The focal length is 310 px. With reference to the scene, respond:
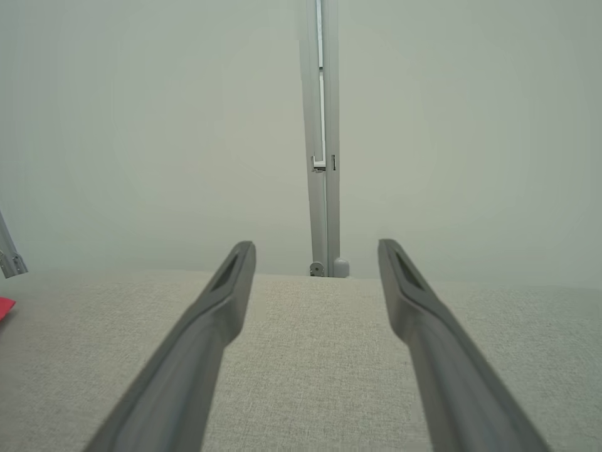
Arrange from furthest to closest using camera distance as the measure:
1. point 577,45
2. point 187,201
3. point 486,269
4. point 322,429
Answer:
1. point 187,201
2. point 486,269
3. point 577,45
4. point 322,429

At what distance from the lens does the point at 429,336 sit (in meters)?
0.073

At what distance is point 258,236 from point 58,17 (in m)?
0.682

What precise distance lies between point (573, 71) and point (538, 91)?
0.215ft

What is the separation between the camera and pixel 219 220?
0.793m

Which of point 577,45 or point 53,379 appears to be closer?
point 53,379

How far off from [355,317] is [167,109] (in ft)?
2.083

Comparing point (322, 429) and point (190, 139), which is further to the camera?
point (190, 139)

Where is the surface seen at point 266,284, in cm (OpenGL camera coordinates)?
(-5.0, -8.7, -45.7)

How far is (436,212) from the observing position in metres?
0.688

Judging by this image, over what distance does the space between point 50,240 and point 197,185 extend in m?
0.546

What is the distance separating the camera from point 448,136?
2.057 feet

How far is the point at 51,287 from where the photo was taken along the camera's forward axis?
1.614ft

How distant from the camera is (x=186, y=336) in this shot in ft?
0.238

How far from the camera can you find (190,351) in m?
0.069

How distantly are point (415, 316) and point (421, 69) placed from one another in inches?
25.38

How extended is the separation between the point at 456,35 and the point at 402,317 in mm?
666

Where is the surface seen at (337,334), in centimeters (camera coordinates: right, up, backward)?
(4.1, -12.0, -34.0)

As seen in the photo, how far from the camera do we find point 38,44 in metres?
0.712

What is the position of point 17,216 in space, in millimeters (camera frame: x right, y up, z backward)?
(-855, 27, -920)

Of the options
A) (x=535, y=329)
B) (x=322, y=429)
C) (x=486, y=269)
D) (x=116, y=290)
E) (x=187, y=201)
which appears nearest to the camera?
(x=322, y=429)

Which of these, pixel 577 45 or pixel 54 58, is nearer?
pixel 577 45

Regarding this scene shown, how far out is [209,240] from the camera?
0.821 m
